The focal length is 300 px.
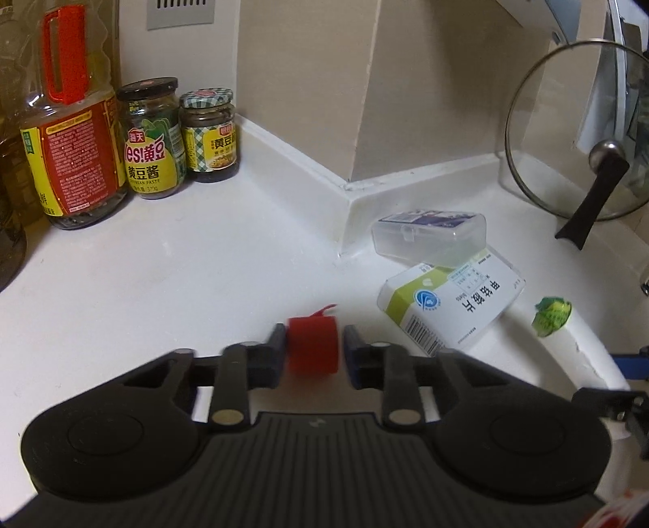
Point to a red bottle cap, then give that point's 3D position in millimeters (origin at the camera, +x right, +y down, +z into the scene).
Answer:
[313,344], at (-1, 43, 148)

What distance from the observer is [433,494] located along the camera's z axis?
3.7 centimetres

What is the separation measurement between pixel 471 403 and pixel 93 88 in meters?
0.33

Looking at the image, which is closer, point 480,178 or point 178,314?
point 178,314

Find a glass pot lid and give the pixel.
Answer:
(576,142)

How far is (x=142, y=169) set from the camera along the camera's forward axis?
26.0 centimetres

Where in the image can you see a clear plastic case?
(430, 232)

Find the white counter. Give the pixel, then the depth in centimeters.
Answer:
[170, 276], 21.7 centimeters

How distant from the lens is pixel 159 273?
0.22m

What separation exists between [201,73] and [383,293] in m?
0.32

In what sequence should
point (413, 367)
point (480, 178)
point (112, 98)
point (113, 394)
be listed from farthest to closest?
1. point (480, 178)
2. point (112, 98)
3. point (413, 367)
4. point (113, 394)

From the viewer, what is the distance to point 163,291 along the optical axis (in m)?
0.20

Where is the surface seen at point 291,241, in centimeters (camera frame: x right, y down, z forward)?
(-2.1, -1.5, 26.1)

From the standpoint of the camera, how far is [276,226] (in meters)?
0.28

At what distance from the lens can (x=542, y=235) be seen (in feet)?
1.10

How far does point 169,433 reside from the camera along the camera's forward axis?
51mm

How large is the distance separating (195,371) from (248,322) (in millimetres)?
107

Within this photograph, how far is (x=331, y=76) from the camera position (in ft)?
0.66

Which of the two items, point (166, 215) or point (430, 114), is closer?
point (430, 114)

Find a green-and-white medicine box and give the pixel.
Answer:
(450, 305)

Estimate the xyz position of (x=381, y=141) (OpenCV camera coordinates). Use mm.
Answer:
(52, -92, 222)

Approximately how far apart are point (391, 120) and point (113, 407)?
0.787 ft
